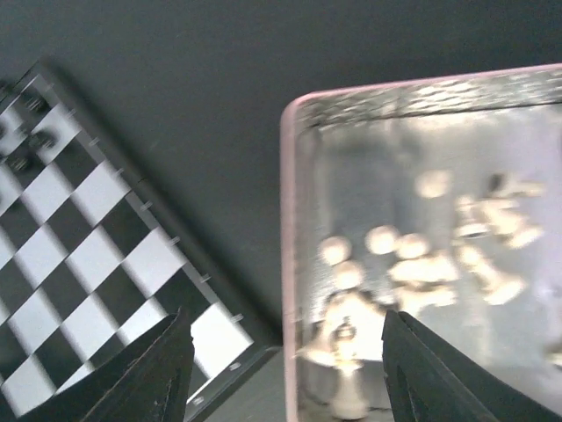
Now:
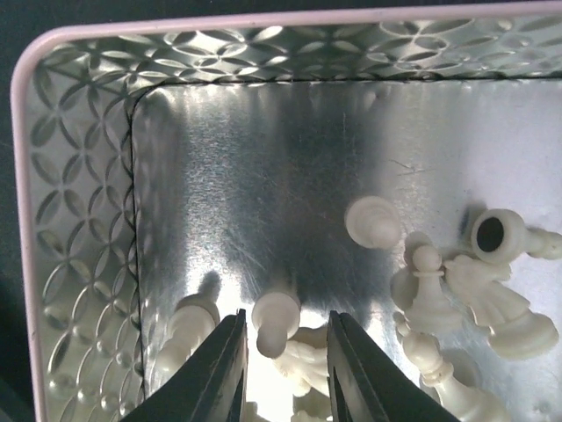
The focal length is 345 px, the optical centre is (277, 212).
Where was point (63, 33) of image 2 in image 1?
[309, 95]
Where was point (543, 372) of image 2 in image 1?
[549, 266]
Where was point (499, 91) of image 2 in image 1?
[492, 115]
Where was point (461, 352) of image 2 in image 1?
[495, 257]
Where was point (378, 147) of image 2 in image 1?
[431, 146]
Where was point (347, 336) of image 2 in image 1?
on the gripper
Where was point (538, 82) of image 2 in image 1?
[512, 109]
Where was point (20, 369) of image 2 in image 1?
[233, 281]
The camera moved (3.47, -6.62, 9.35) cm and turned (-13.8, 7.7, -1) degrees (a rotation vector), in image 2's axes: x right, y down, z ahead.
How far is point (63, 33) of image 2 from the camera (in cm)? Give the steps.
Match in image 1: (309, 95)
Lens distortion: small
Corrected for the turn = (309, 95) rotated by (13.8, -7.7, 1) degrees = (266, -7)
Shift in x = 266 - 63 = 203 px
Pixels from centre = 266 - 277 = -11 px
Depth = (focal length · move right - pixels from centre · move ahead) / shift = (345 · 3.47 - (-11) · 9.35) / 203 = (1197.15 - (-102.85)) / 203 = 1300 / 203 = 6.4 cm
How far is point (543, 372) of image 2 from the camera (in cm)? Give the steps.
Match in image 1: (549, 266)
Lens distortion: small
Corrected for the turn = (549, 266) rotated by (13.8, -7.7, 1) degrees = (478, 185)
Shift in y = 185 - 372 = -187 px
Pixels from centre = 185 - 212 = -27 px
Depth = (focal length · move down - pixels from centre · move ahead) / shift = (345 · (-6.62) - (-27) · 9.35) / (-187) = (-2283.9 - (-252.45)) / (-187) = -2031.45 / (-187) = 10.9 cm
